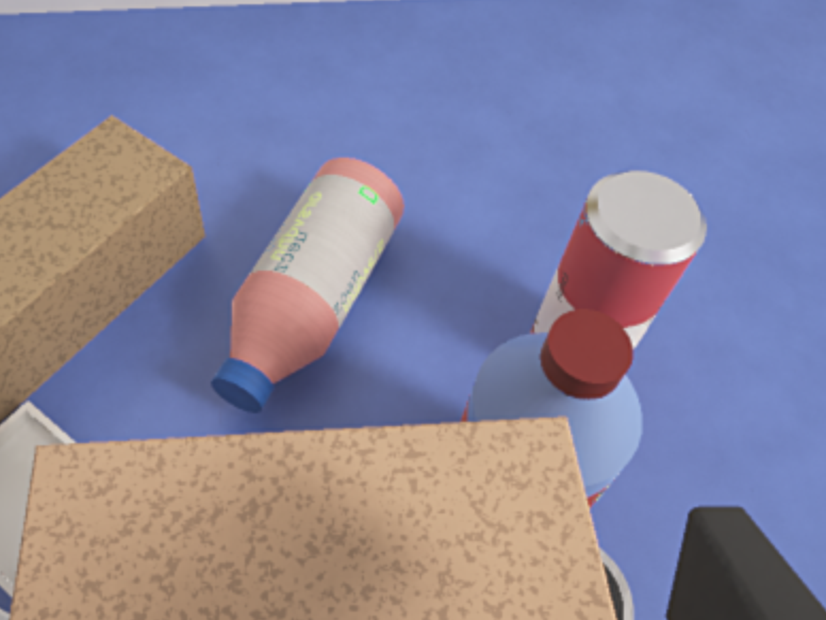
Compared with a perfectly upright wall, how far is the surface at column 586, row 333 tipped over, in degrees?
90°.
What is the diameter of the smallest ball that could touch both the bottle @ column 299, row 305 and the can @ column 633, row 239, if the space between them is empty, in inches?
3.8in.
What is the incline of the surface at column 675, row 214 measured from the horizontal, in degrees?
0°.
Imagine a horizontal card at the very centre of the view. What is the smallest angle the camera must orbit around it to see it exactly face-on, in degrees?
32°.
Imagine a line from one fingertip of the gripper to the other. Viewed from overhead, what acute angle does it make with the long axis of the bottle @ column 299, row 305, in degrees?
64°.
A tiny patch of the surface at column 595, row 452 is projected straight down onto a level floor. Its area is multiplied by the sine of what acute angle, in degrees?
33°.
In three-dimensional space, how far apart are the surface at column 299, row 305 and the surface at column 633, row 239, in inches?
6.6in.
